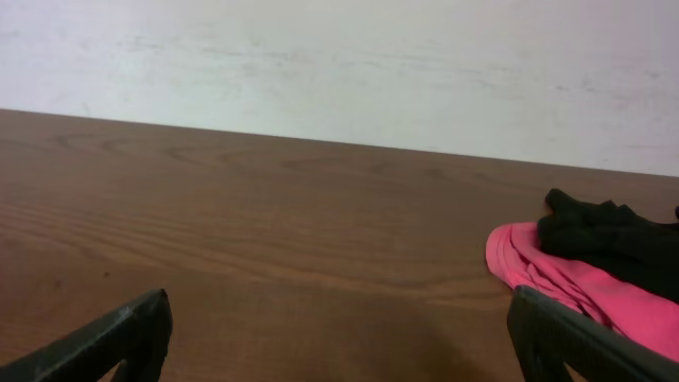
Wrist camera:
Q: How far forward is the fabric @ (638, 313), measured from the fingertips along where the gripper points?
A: 139 mm.
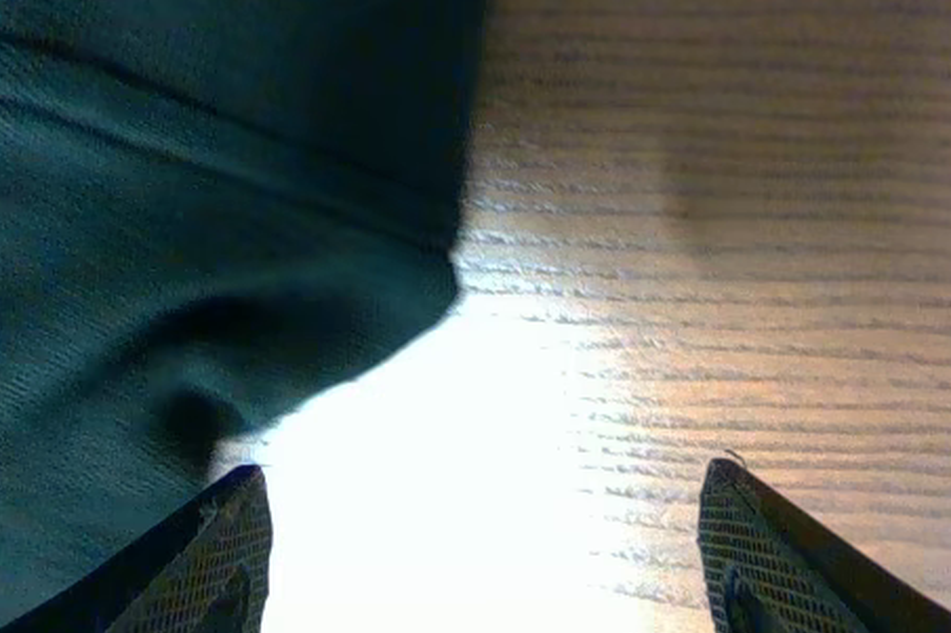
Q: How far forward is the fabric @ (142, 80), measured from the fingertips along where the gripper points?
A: 51 mm.
